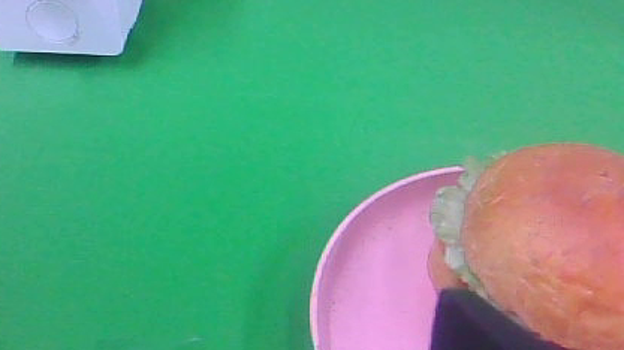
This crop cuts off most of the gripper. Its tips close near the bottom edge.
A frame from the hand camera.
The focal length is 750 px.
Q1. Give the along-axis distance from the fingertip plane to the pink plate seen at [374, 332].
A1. 0.219 meters

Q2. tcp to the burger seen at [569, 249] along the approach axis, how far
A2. 0.147 meters

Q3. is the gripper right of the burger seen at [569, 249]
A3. No

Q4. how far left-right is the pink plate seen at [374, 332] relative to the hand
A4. 0.084 meters right

